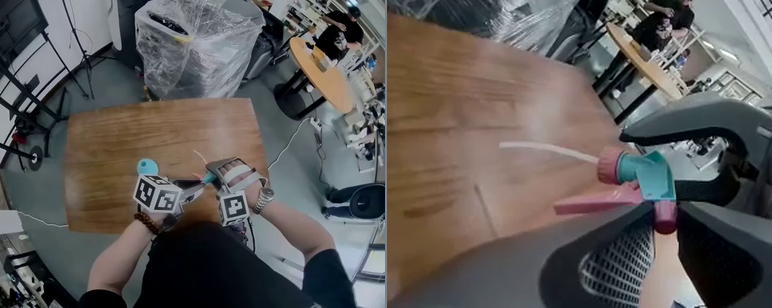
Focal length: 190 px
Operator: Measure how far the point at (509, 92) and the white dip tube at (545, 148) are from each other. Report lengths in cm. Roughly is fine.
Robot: Straight-line distance, the point at (509, 92) to the white dip tube at (545, 148): 12 centimeters.
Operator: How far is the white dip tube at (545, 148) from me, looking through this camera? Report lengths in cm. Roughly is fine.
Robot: Measured from the camera, the white dip tube at (545, 148) is 35 centimeters away.
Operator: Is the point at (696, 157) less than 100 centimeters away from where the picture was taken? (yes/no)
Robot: no
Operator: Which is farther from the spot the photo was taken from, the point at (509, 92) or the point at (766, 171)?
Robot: From the camera's viewpoint, the farther of the point at (509, 92) and the point at (766, 171) is the point at (509, 92).
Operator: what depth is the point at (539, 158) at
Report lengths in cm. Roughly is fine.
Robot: From where the picture was taken, the point at (539, 158) is about 33 centimeters away.
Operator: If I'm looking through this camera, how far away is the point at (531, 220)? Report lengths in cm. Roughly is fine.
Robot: From where the picture was taken, the point at (531, 220) is about 27 centimeters away.
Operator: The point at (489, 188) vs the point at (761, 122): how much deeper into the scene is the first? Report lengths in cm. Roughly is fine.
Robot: Compared with the point at (761, 122), the point at (489, 188) is farther from the lens by 17 centimeters.
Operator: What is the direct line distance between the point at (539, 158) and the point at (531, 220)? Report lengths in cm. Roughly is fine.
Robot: A straight line from the point at (539, 158) to the point at (531, 220) would be 10 centimeters long.
